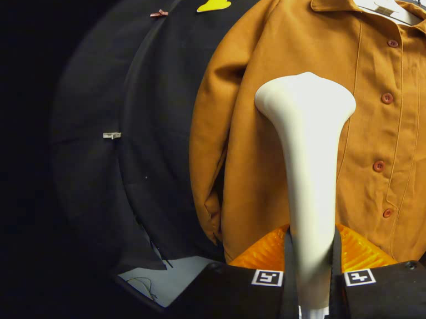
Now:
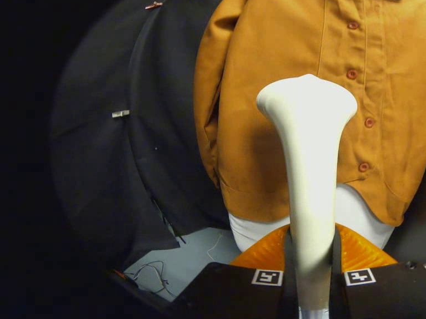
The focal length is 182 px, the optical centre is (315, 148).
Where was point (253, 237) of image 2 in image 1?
hidden
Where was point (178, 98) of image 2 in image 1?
[171, 129]
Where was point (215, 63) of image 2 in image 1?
[212, 128]
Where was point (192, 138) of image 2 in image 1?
[183, 174]
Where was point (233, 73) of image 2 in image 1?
[236, 150]
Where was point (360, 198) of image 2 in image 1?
hidden
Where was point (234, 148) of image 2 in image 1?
[237, 232]
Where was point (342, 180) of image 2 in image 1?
hidden
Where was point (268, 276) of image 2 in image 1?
on the gripper
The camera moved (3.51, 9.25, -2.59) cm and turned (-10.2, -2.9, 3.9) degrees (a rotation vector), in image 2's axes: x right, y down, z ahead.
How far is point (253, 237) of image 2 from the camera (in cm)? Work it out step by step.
In image 1: hidden, so can't triangulate
Depth ~ 30.0 cm
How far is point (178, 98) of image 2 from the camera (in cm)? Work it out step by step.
In image 1: (171, 129)
Lens distortion: too large to triangulate
Depth ~ 54.5 cm
